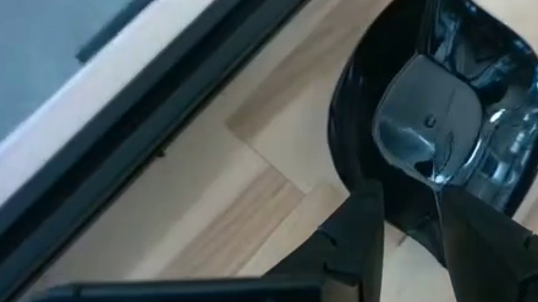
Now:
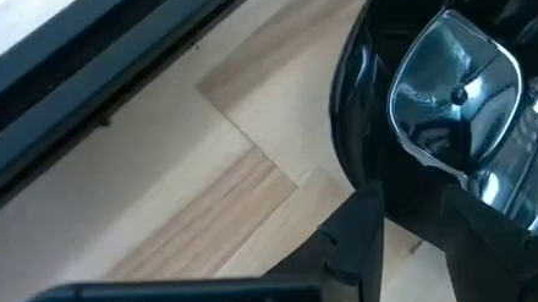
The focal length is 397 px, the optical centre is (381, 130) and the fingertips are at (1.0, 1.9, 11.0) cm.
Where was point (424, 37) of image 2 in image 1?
[400, 78]
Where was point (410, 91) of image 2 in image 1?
[391, 119]
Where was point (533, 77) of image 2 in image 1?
[487, 102]
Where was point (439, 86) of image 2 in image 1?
[414, 114]
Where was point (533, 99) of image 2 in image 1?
[490, 115]
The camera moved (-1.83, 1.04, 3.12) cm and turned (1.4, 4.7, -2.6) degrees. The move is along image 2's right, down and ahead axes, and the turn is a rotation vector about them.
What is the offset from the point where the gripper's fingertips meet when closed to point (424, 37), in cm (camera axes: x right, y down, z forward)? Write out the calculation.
Same point in image 1: (400, 78)
Lens distortion: small
With the camera's turn undone = (400, 78) rotated by (-1.4, -4.7, 2.6) degrees = (370, 88)
Shift in x = 370 - 424 = -54 px
Pixels from centre = 370 - 381 = -11 px
Depth = (focal length × move right - pixels from centre × move ahead) / shift = (397 × (-1.83) - (-11) × 3.12) / (-54) = (-726.51 - (-34.32)) / (-54) = -692.19 / (-54) = 12.8 cm
Right of the camera = (x - centre x) × depth / focal length = (424 - 381) × 12.8 / 397 = 1.4 cm
Down from the camera = (y - centre y) × depth / focal length = (37 - 130) × 12.8 / 397 = -3.0 cm
Offset = (right, down, depth) - fingertips = (1.4, -3.0, 12.8) - (1.0, 1.9, 11.0) = (0.4, -4.9, 1.8) cm
Would the fingertips close on that exact spot? no
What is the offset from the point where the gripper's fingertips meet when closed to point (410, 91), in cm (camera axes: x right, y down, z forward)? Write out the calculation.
Same point in image 1: (391, 119)
Lens distortion: small
With the camera's turn undone = (391, 119) rotated by (-1.4, -4.7, 2.6) degrees = (359, 128)
Shift in x = 359 - 410 = -51 px
Pixels from centre = 359 - 381 = -22 px
Depth = (focal length × move right - pixels from centre × move ahead) / shift = (397 × (-1.83) - (-22) × 3.12) / (-51) = (-726.51 - (-68.64)) / (-51) = -657.87 / (-51) = 12.9 cm
Right of the camera = (x - centre x) × depth / focal length = (410 - 381) × 12.9 / 397 = 0.9 cm
Down from the camera = (y - centre y) × depth / focal length = (91 - 130) × 12.9 / 397 = -1.3 cm
Offset = (right, down, depth) - fingertips = (0.9, -1.3, 12.9) - (1.0, 1.9, 11.0) = (-0.1, -3.2, 1.9) cm
Would the fingertips close on that exact spot? no
